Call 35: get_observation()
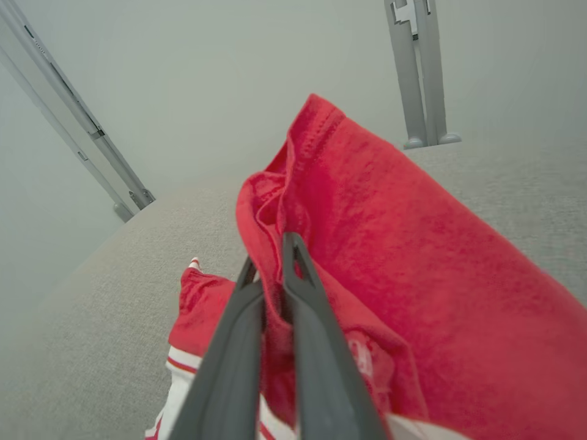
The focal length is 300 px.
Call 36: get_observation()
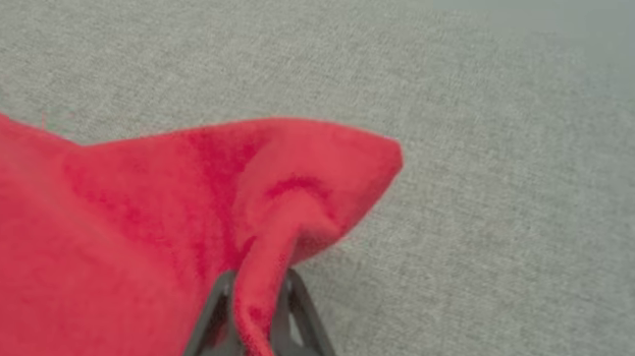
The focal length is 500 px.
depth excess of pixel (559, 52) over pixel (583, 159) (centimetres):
7.3
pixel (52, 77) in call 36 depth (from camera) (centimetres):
19.8
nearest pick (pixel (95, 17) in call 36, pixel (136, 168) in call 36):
pixel (136, 168) in call 36
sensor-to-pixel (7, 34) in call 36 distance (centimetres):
21.8
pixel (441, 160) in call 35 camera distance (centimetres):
35.3
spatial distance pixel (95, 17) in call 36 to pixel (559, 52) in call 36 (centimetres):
23.0
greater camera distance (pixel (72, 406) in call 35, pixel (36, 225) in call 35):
pixel (36, 225) in call 35
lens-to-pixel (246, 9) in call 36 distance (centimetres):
26.4
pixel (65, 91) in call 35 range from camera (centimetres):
94.9
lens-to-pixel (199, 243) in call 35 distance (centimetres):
38.5
